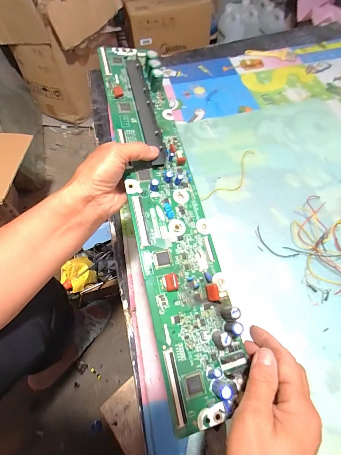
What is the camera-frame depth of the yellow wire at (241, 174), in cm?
57.0
